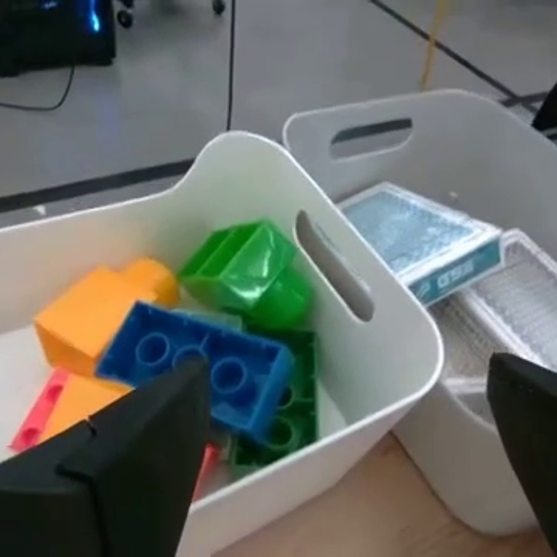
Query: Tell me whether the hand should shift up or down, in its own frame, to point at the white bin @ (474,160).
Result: up
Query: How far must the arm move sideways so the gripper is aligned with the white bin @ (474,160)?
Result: 9.0 centimeters to the right
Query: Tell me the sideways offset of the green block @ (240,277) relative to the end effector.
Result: 3.3 centimeters to the left
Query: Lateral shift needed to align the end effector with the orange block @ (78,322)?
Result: 9.7 centimeters to the left
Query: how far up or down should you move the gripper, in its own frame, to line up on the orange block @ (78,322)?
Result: 2.5 centimeters down
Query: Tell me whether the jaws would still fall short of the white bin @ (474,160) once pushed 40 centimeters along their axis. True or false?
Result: false
